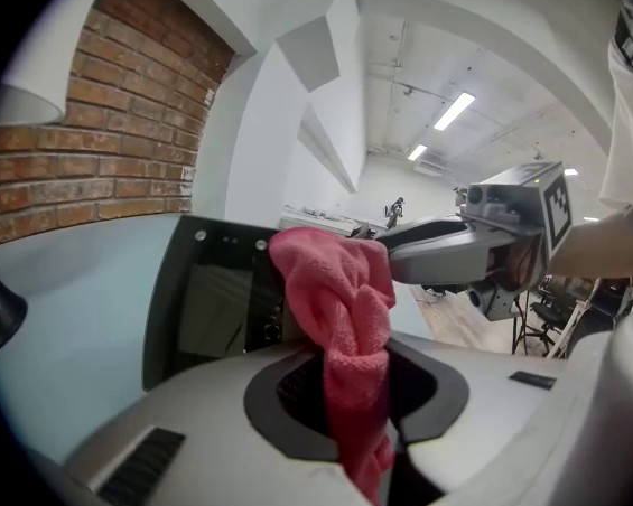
> Depth to pixel <324, 157>, please. [feet]
6.0
> What's the distance from my viewpoint to pixel <472, 118>? [feet]
5.3
> If you stretched a string from pixel <392, 99> straight to pixel <379, 94>, how long would it be? [feet]
0.8
> Checking: how far is pixel <392, 99> from my camera right now? [feet]
6.9
> If I'm looking through this camera, how far away is pixel <435, 205>? [feet]
12.7
> Pixel <407, 124> — depth? [feet]
9.0
> Give an estimate of the distance between pixel <472, 118> and pixel <459, 333>. [feet]
11.0
> Work out how far pixel <407, 124> is from pixel <435, 205>. [feet]
7.6
